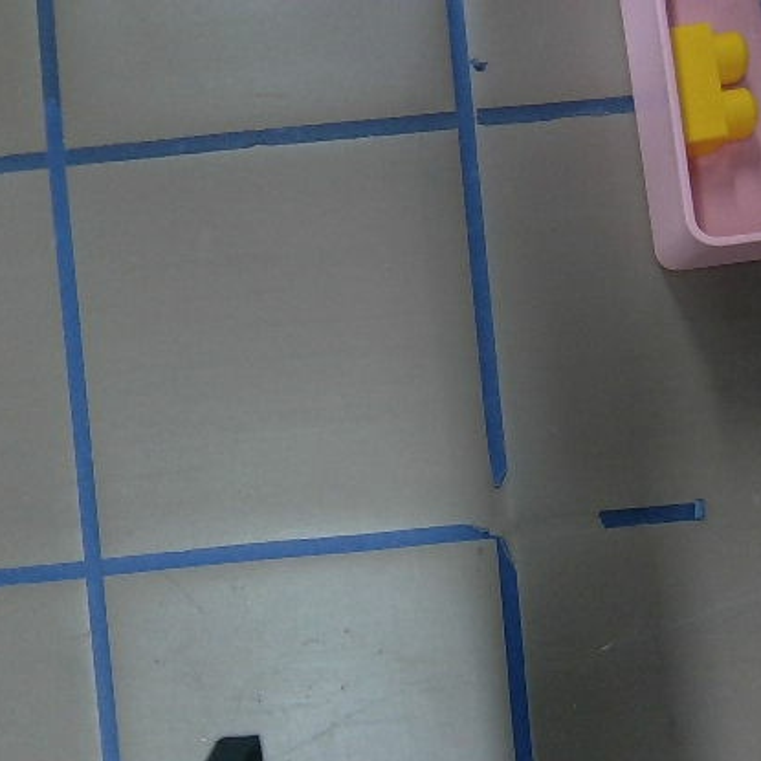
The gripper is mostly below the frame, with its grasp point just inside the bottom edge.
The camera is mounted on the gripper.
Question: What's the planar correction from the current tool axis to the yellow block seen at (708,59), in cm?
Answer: right by 11.7 centimetres / up by 22.9 centimetres

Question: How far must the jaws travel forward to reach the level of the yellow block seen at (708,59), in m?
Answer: 0.327 metres

